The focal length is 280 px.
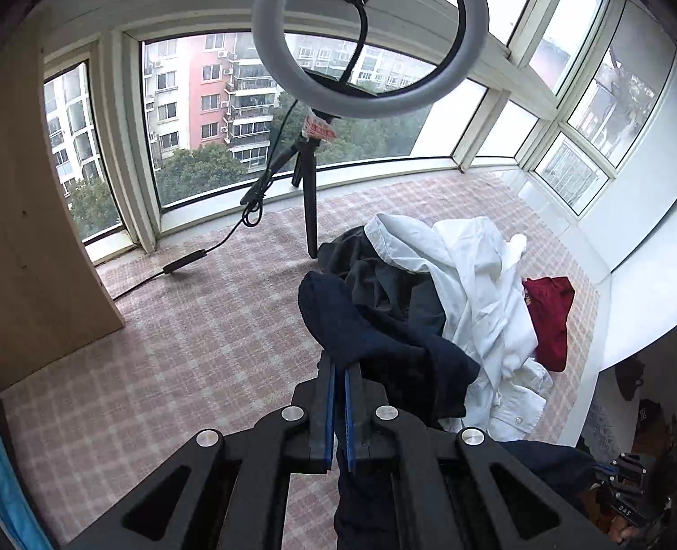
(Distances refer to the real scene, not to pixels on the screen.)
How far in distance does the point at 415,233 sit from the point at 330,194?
0.22m

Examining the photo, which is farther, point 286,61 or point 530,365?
point 530,365

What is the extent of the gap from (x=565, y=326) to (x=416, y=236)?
337 mm

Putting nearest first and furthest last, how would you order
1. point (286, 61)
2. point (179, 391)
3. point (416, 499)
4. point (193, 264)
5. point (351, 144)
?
point (416, 499) < point (286, 61) < point (179, 391) < point (193, 264) < point (351, 144)

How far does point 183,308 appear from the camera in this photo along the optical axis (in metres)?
0.33

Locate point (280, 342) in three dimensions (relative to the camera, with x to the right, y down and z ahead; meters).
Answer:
(-0.075, 0.086, 0.341)

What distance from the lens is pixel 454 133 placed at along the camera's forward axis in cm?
64.7

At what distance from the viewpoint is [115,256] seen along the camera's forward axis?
1.110 feet

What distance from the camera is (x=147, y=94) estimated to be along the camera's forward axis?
22.3 centimetres

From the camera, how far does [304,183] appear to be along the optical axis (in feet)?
1.15

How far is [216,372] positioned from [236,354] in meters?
0.03

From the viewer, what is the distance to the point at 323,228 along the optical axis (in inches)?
18.29

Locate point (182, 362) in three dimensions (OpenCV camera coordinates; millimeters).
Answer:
(-194, 107, 290)

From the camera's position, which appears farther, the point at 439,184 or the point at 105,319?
the point at 439,184

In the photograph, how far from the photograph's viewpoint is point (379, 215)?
1.257 ft

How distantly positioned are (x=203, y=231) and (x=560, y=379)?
675 millimetres

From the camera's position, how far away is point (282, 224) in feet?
1.49
